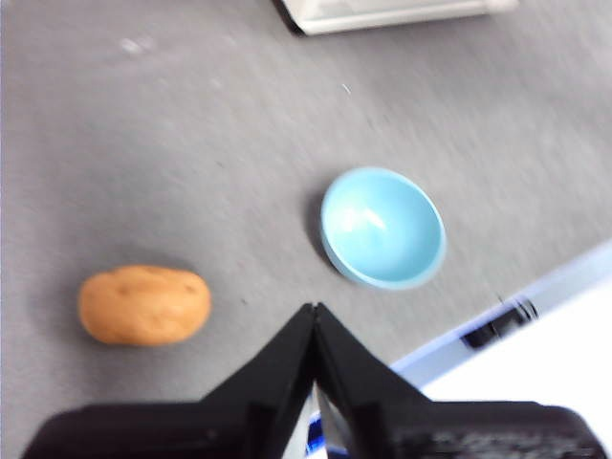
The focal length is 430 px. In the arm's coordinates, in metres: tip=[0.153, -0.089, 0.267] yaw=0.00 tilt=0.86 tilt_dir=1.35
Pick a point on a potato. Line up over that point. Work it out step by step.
Potato: pixel (144, 304)
Going straight down, the gripper lands at: (235, 412)
Gap right in the picture ≈ -0.074 m
Gap up in the picture ≈ 0.065 m
Picture right, in the arm's axes = (cos(yaw), sin(yaw)) = (cos(0.00), sin(0.00)) = (1.000, 0.000)
Picture up, in the arm's axes = (-sin(yaw), cos(yaw)) = (0.000, 1.000)
Move = gap right × picture right + gap up × picture up = -0.074 × (1.000, 0.000) + 0.065 × (0.000, 1.000) = (-0.074, 0.065) m
Target = tip + move = (0.153, -0.089) + (-0.074, 0.065) = (0.079, -0.024) m
Length of the move = √((-0.074)² + 0.065²) = 0.098 m
Lined up before the move (within 0.02 m)? 0.098 ≥ 0.02, so no
